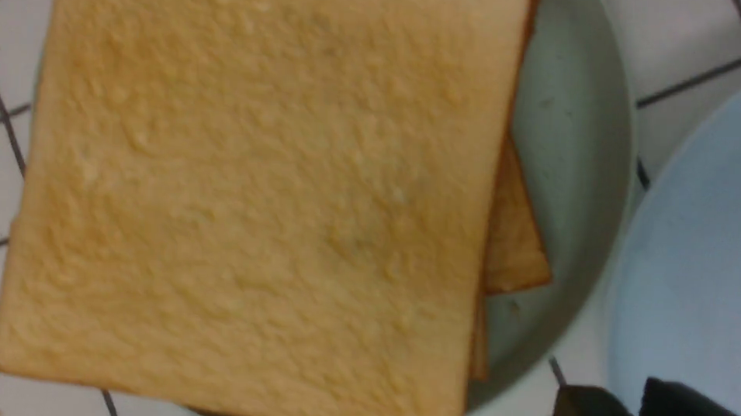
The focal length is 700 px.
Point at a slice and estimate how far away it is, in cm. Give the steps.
Position in the image: (155, 284)
Endpoints: (30, 157), (486, 230)
Span in pixels = √((486 − 30)² + (230 − 157)²) = 462 px
Real span ≈ 11.9 cm
Depth = focal length × real span / span in pixels = 700 × 11.9 / 462 = 18.0 cm
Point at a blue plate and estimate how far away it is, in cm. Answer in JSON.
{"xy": [725, 321], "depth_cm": 21.9}
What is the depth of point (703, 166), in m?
0.22
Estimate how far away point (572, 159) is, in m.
0.22
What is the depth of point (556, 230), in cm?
21.9
